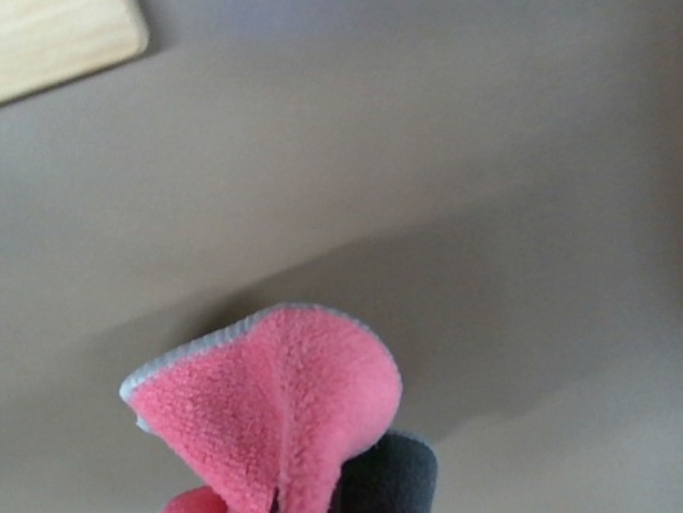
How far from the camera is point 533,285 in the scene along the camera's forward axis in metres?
0.264

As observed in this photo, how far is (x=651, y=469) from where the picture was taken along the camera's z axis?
12.69 inches

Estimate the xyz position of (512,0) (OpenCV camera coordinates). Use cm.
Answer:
(6.1, -9.1, 21.6)

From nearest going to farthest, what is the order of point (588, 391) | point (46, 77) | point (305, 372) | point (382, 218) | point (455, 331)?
point (305, 372) → point (46, 77) → point (382, 218) → point (455, 331) → point (588, 391)

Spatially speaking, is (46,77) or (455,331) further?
(455,331)

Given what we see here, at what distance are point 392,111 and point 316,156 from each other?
33 mm

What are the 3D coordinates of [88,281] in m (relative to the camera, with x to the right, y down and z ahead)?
(-0.099, 0.010, 0.232)

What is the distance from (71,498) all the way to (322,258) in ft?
0.546

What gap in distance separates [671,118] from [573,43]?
5.6 cm

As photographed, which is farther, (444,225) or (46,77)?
(444,225)

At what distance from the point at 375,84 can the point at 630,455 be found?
245 mm

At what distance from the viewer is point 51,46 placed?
0.613 feet

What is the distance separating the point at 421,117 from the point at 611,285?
12.2 cm

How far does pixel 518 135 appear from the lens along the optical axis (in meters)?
0.236

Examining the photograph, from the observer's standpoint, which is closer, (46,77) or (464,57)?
(46,77)

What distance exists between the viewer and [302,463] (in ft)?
0.459

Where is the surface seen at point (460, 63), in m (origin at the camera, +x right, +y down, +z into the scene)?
(0.044, -0.071, 0.222)

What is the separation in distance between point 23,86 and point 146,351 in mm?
111

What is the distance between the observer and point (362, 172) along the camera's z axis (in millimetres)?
232

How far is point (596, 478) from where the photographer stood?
318 mm

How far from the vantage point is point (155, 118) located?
8.40 inches

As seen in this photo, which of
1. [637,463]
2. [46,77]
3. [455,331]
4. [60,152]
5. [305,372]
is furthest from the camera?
[637,463]

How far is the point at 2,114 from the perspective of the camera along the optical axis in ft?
0.674
